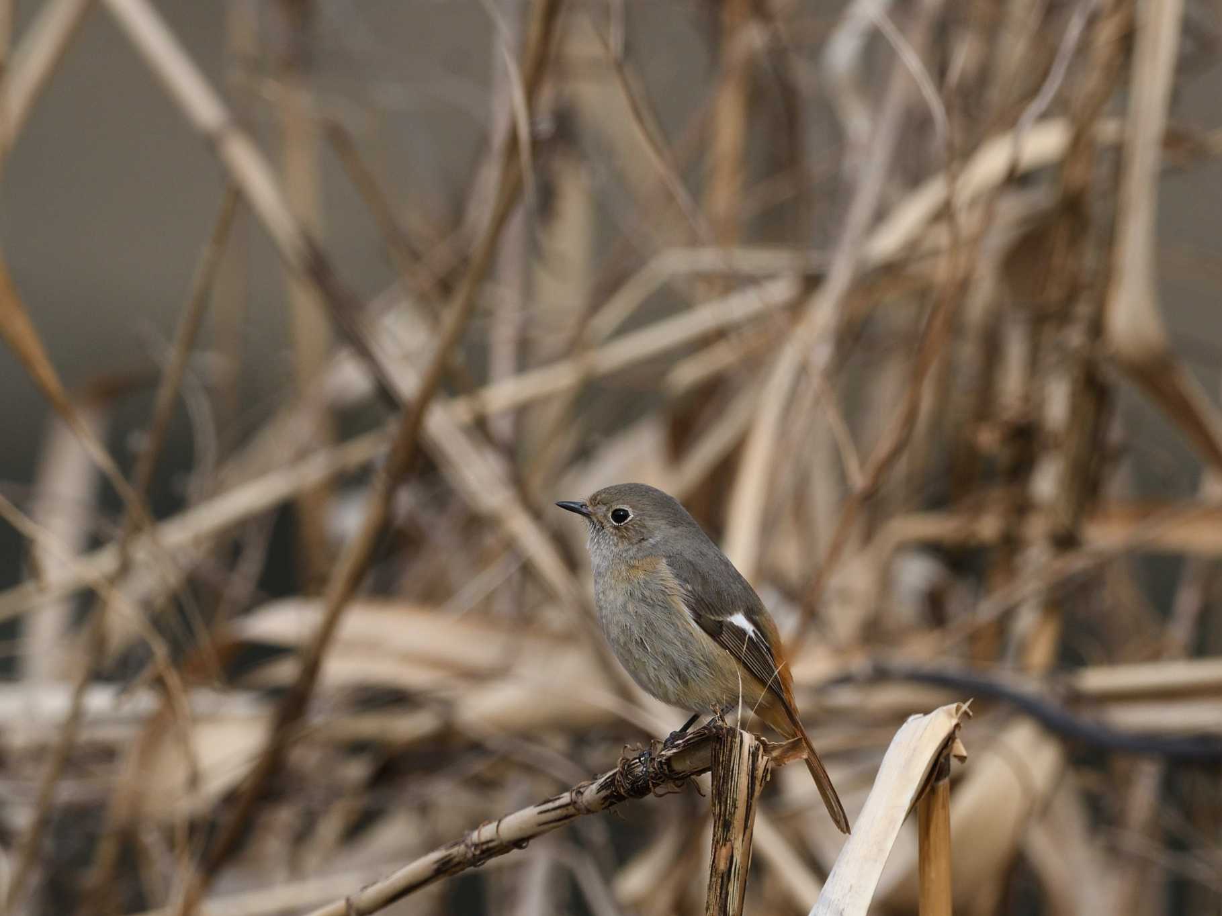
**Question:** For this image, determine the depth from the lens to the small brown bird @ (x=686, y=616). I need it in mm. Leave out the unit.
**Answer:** 606

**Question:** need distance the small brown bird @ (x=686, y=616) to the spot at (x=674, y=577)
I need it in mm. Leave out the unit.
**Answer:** 15

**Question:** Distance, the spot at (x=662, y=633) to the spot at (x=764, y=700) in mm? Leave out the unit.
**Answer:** 40

